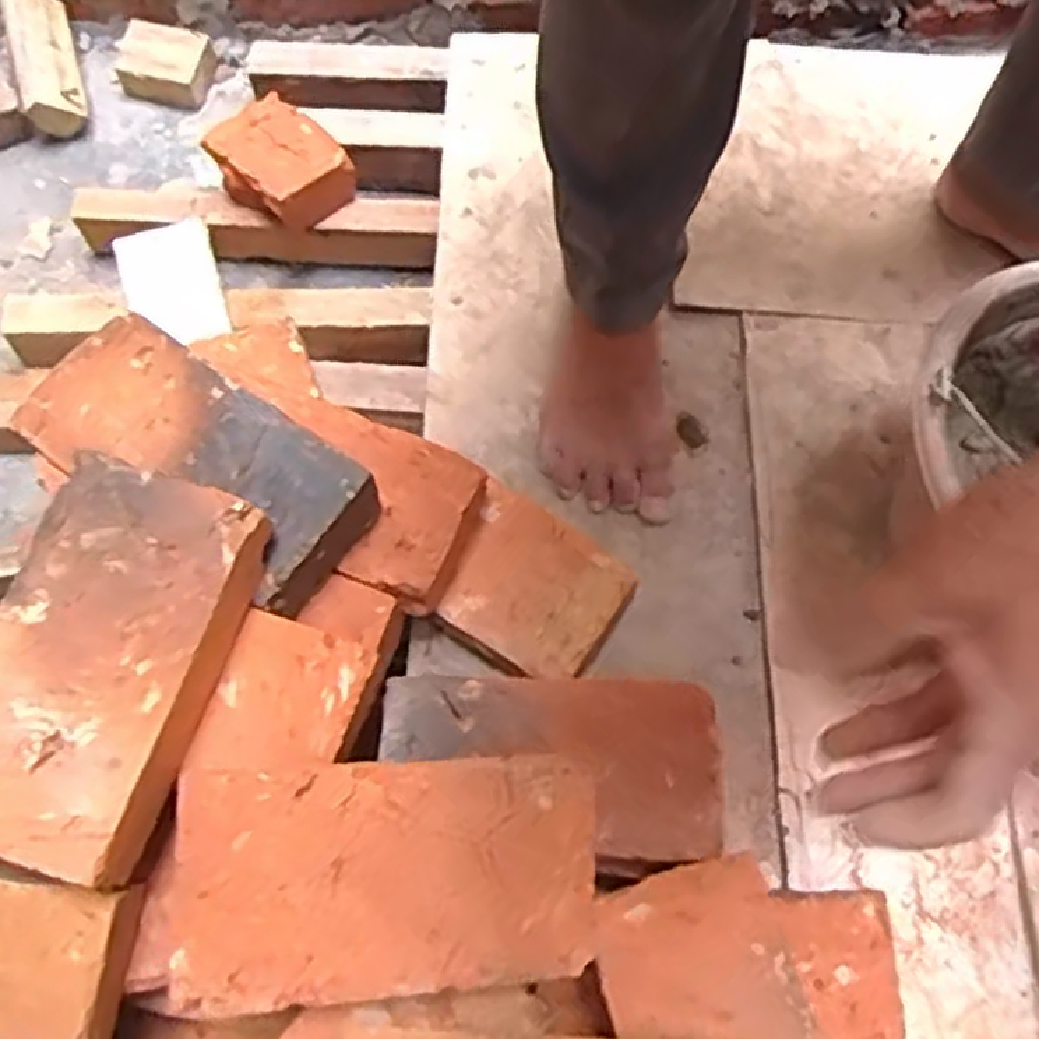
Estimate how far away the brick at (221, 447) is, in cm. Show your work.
Edge pixels: (60, 363), (342, 559)
True size ≈ 19.9 cm
Apparent size = √((342 - 60)² + (559 - 363)²) = 343 px
Focal length ≈ 990 px
Distance = focal length · true size / apparent size = 990 · 19.9 / 343 = 57.4 cm
